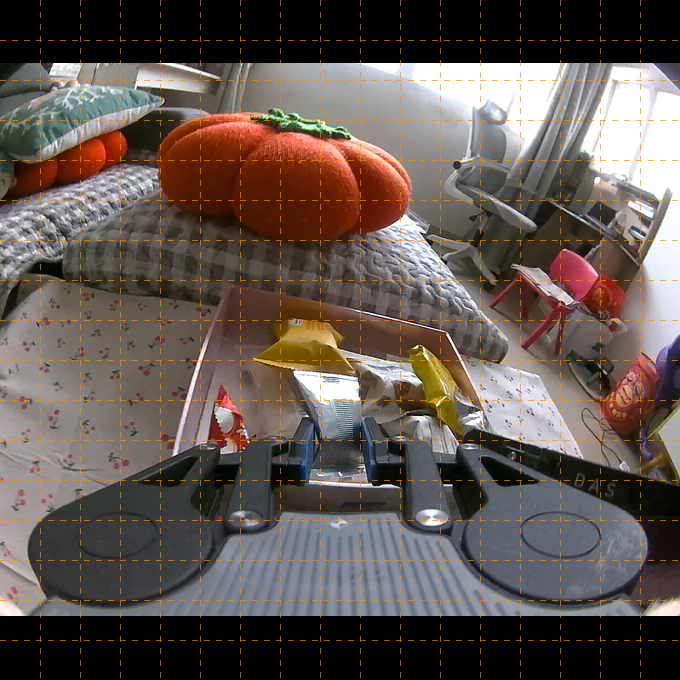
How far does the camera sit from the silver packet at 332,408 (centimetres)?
I'd say 14.9 cm.
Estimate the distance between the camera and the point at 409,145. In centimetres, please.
Estimated at 176.9 cm.
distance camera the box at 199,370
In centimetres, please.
21.3 cm, roughly.
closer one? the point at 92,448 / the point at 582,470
The point at 582,470 is the nearer one.
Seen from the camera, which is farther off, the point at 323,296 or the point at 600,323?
Farther: the point at 600,323
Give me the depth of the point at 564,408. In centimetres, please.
About 104.4 cm.
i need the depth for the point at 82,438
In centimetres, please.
Depth: 18.0 cm.
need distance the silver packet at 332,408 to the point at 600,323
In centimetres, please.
That's roughly 170.0 cm.
